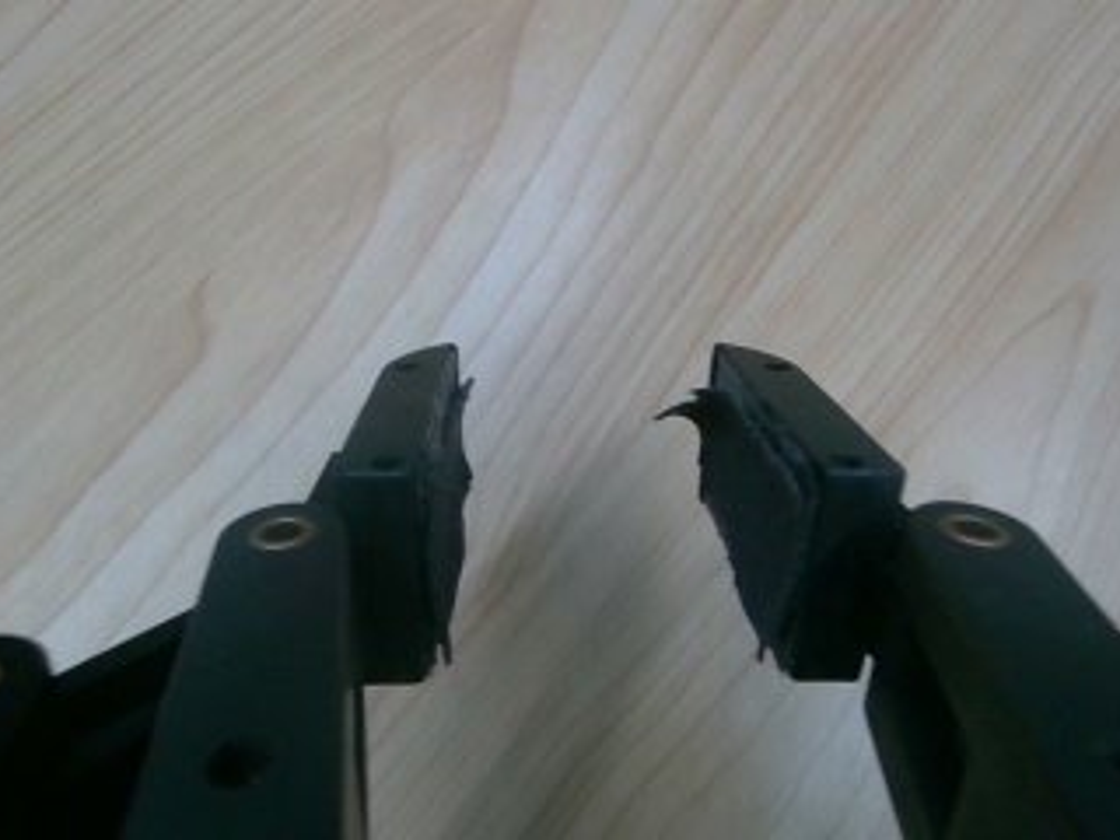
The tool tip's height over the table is 2 centimetres.
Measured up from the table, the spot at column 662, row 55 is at 0 centimetres.
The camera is 12 centimetres above the table.
